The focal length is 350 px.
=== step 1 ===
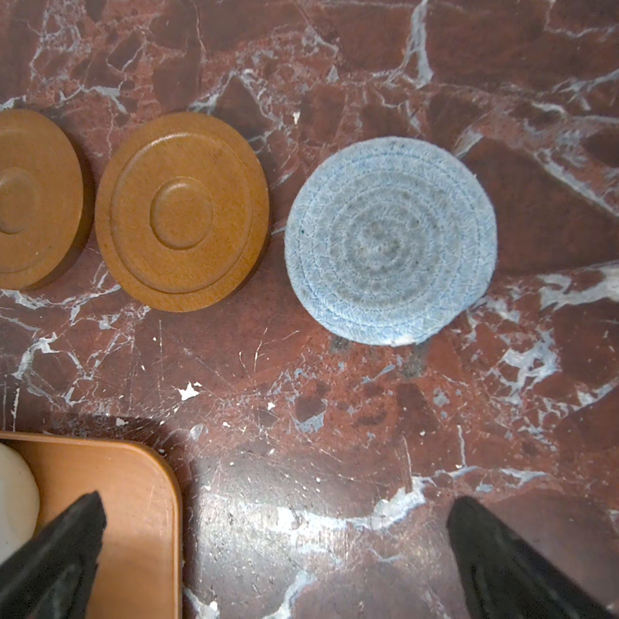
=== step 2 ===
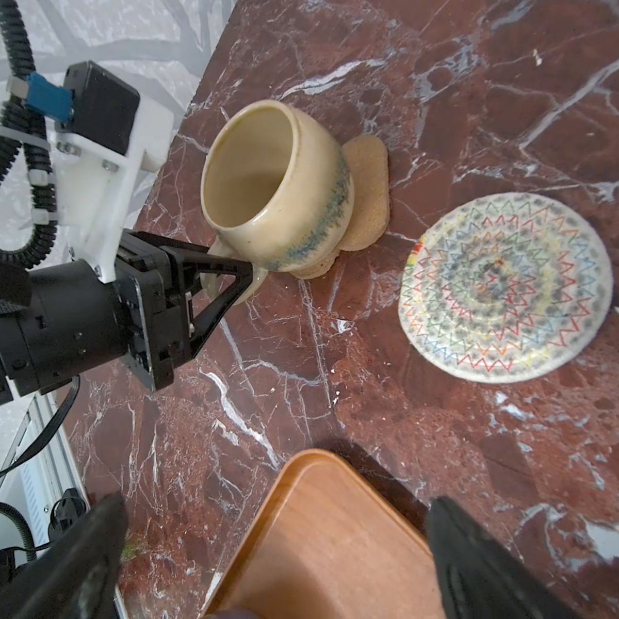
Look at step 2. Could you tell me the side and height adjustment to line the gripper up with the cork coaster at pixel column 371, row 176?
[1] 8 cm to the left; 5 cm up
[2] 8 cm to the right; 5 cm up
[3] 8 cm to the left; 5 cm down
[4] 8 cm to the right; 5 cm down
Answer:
[2] 8 cm to the right; 5 cm up
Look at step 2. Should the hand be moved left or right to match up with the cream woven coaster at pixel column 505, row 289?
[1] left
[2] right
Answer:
[2] right
